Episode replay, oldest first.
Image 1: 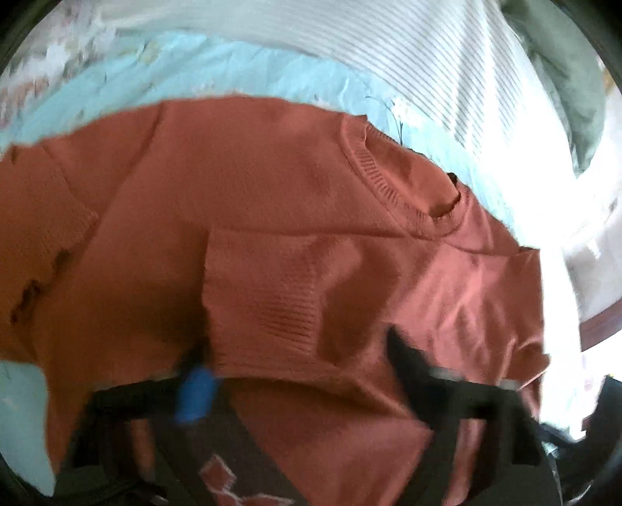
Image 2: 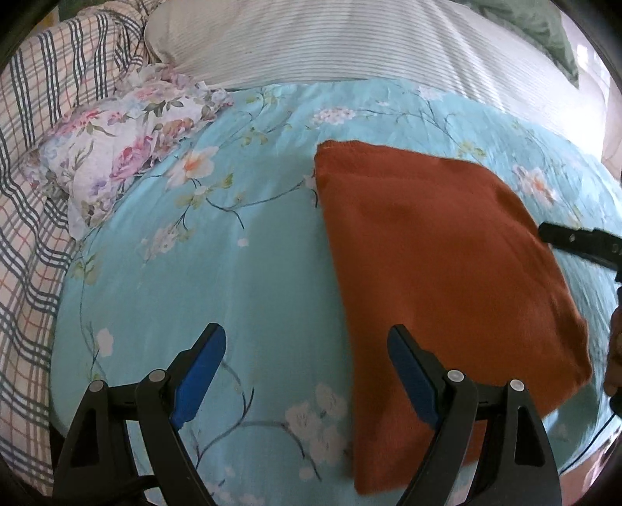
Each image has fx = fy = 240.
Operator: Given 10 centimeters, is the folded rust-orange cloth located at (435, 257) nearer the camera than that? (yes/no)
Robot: no
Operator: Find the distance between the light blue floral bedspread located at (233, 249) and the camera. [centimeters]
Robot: approx. 22.8 centimeters
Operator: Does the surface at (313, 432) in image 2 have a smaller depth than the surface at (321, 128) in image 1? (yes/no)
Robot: yes
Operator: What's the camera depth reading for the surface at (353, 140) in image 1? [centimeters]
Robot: approx. 19.1 centimeters
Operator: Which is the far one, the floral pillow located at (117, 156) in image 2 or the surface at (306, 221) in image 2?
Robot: the floral pillow located at (117, 156) in image 2
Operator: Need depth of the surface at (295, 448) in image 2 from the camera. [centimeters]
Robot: approx. 12.4 centimeters
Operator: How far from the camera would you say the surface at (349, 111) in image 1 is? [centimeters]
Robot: approx. 25.3 centimeters
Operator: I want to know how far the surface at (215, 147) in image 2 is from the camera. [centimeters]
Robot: approx. 34.4 centimeters
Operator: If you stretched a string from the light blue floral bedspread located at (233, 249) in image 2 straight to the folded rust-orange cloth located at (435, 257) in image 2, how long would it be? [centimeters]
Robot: approx. 18.1 centimeters
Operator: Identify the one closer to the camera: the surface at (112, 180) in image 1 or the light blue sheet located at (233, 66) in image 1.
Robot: the surface at (112, 180) in image 1
